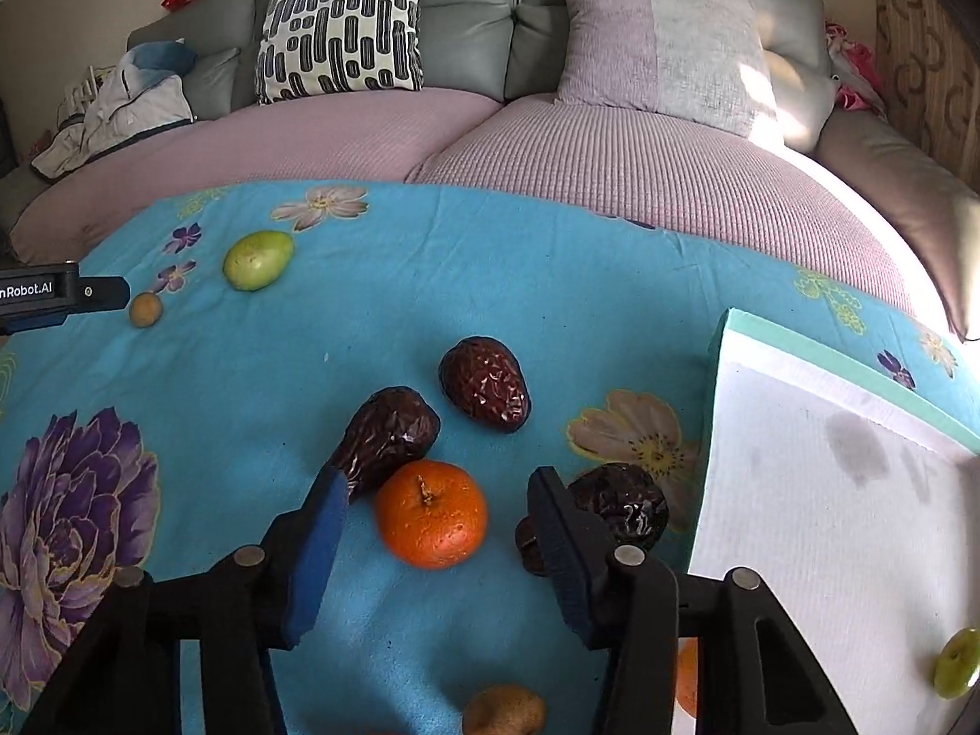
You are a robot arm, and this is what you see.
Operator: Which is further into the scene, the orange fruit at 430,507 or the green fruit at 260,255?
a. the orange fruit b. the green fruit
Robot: b. the green fruit
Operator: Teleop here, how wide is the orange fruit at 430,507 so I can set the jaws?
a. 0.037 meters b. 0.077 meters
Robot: a. 0.037 meters
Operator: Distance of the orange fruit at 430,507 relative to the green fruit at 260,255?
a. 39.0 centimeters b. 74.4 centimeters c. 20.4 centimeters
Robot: c. 20.4 centimeters
